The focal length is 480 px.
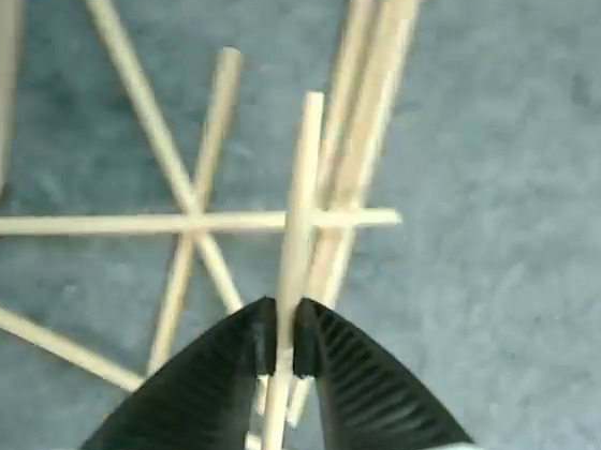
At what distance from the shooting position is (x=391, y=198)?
0.174 m

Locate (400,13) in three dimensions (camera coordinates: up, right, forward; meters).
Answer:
(0.073, 0.035, 0.166)

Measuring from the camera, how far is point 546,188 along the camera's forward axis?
0.581 feet

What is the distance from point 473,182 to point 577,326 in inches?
2.79

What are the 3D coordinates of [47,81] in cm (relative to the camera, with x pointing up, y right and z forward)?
(4.7, -8.3, 16.4)

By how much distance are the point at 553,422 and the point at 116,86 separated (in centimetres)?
20.5

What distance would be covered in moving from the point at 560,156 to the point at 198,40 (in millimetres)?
136

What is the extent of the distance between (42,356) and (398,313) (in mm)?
127

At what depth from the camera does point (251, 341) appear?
11.1cm

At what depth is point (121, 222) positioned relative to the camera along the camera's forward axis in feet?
0.556

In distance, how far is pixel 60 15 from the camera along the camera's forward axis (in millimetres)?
162

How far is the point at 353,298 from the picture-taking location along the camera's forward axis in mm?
177

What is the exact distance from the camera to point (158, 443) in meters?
0.081

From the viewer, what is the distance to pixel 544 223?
179 millimetres

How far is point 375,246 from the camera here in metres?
0.176

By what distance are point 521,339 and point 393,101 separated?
10.3 cm

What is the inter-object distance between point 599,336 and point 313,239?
0.119 meters

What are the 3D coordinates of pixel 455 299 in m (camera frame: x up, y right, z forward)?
(-0.028, 0.058, 0.180)
